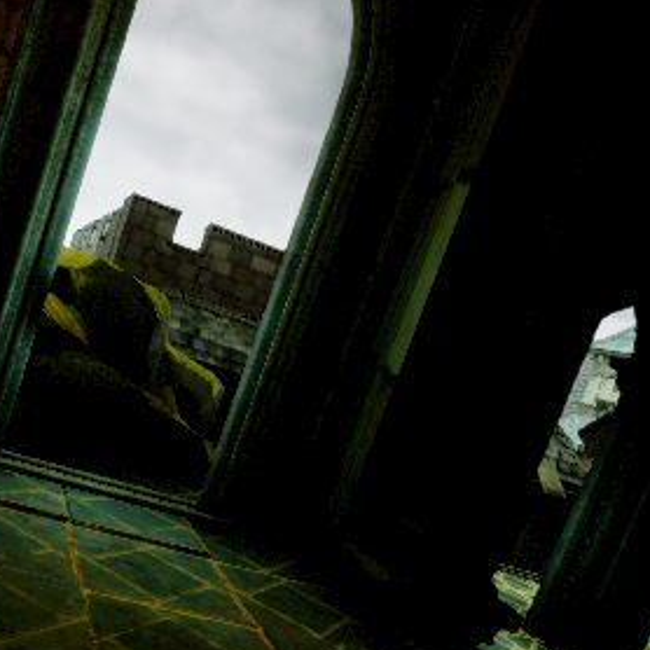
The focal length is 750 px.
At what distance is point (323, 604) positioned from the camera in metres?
5.24

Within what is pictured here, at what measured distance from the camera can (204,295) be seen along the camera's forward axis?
19.9 meters

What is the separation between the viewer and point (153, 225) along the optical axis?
63.1 feet

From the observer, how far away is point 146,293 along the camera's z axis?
1169 centimetres

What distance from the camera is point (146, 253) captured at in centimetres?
1920

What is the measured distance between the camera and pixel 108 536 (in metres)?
4.90

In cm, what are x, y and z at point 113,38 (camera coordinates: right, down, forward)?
(-163, -210, 576)

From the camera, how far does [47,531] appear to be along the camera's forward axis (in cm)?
452

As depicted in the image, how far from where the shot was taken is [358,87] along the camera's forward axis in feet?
21.6

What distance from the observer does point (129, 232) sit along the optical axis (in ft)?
62.3
